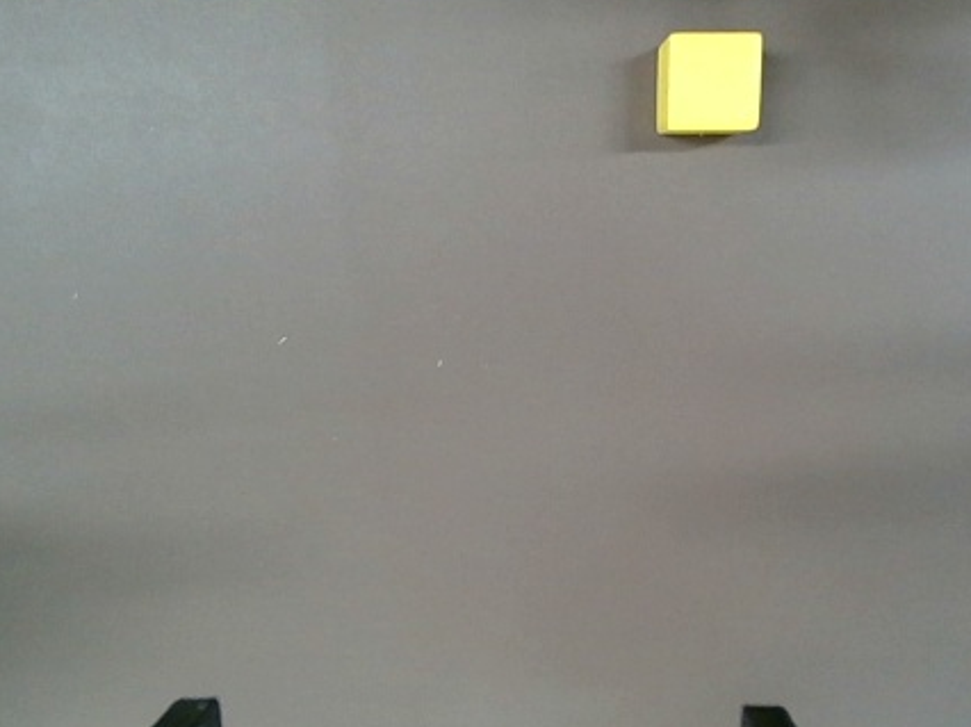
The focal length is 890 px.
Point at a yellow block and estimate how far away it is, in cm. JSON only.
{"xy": [714, 85], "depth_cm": 47.1}
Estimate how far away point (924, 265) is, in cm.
54.0
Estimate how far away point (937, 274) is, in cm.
54.1
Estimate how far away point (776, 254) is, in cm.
54.0
